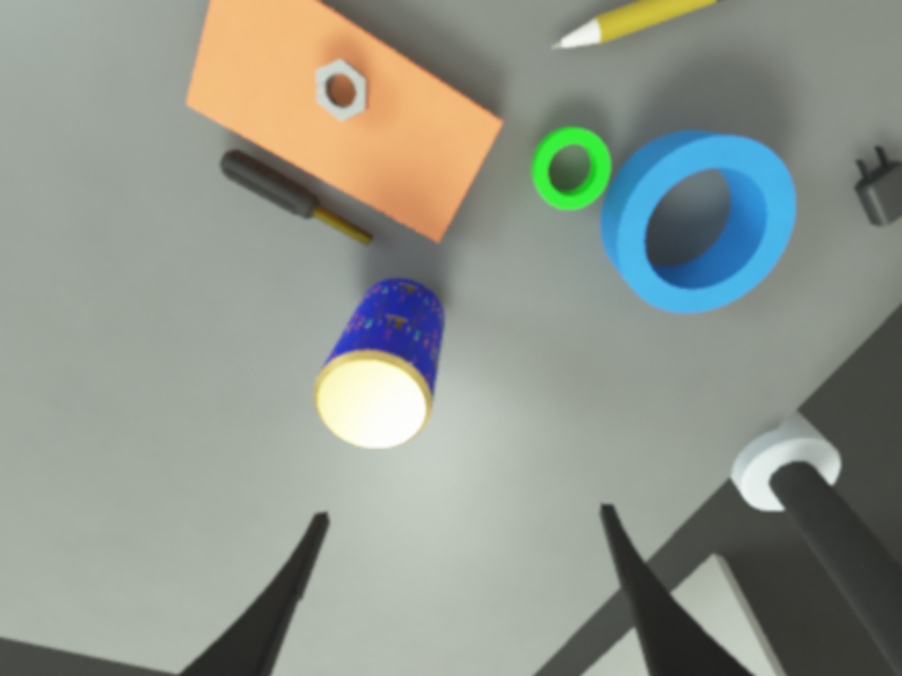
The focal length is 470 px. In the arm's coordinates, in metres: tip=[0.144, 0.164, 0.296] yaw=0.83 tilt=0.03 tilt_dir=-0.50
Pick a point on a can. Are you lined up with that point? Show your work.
Can: at (384, 365)
Where the gripper would land: (472, 282)
Error right in the image ≈ -0.046 m
Error up in the image ≈ 0.000 m
Image right, in the arm's axes = (cos(yaw), sin(yaw)) = (cos(0.83), sin(0.83)) = (0.675, 0.738)
Image up, in the arm's axes = (-sin(yaw), cos(yaw)) = (-0.738, 0.675)
Move = error right × image right + error up × image up = -0.046 × (0.675, 0.738) + 0.000 × (-0.738, 0.675) = (-0.031, -0.034) m
Goal = tip + move = (0.144, 0.164) + (-0.031, -0.034) = (0.113, 0.130) m
Distance to move = √((-0.031)² + (-0.034)²) = 0.046 m
Lined up (within 0.02 m)? 0.046 ≥ 0.02, so no
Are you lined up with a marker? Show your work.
Marker: at (654, 9)
Where the gripper would land: (472, 282)
Error right in the image ≈ 0.110 m
Error up in the image ≈ 0.164 m
Image right, in the arm's axes = (cos(yaw), sin(yaw)) = (cos(0.83), sin(0.83)) = (0.675, 0.738)
Image up, in the arm's axes = (-sin(yaw), cos(yaw)) = (-0.738, 0.675)
Move = error right × image right + error up × image up = 0.110 × (0.675, 0.738) + 0.164 × (-0.738, 0.675) = (-0.047, 0.192) m
Goal = tip + move = (0.144, 0.164) + (-0.047, 0.192) = (0.097, 0.356) m
Distance to move = √((-0.047)² + 0.192²) = 0.198 m
Lined up (within 0.02 m)? 0.198 ≥ 0.02, so no
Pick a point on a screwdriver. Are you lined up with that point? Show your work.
Screwdriver: at (283, 193)
Where the gripper would land: (472, 282)
Error right in the image ≈ -0.119 m
Error up in the image ≈ 0.071 m
Image right, in the arm's axes = (cos(yaw), sin(yaw)) = (cos(0.83), sin(0.83)) = (0.675, 0.738)
Image up, in the arm's axes = (-sin(yaw), cos(yaw)) = (-0.738, 0.675)
Move = error right × image right + error up × image up = -0.119 × (0.675, 0.738) + 0.071 × (-0.738, 0.675) = (-0.133, -0.040) m
Goal = tip + move = (0.144, 0.164) + (-0.133, -0.040) = (0.011, 0.124) m
Distance to move = √((-0.133)² + (-0.040)²) = 0.139 m
Lined up (within 0.02 m)? 0.139 ≥ 0.02, so no
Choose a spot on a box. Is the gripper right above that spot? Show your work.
Box: at (279, 105)
Where the gripper would land: (472, 282)
Error right in the image ≈ -0.105 m
Error up in the image ≈ 0.121 m
Image right, in the arm's axes = (cos(yaw), sin(yaw)) = (cos(0.83), sin(0.83)) = (0.675, 0.738)
Image up, in the arm's axes = (-sin(yaw), cos(yaw)) = (-0.738, 0.675)
Move = error right × image right + error up × image up = -0.105 × (0.675, 0.738) + 0.121 × (-0.738, 0.675) = (-0.160, 0.004) m
Goal = tip + move = (0.144, 0.164) + (-0.160, 0.004) = (-0.016, 0.168) m
Distance to move = √((-0.160)² + 0.004²) = 0.160 m
Lined up (within 0.02 m)? 0.160 ≥ 0.02, so no
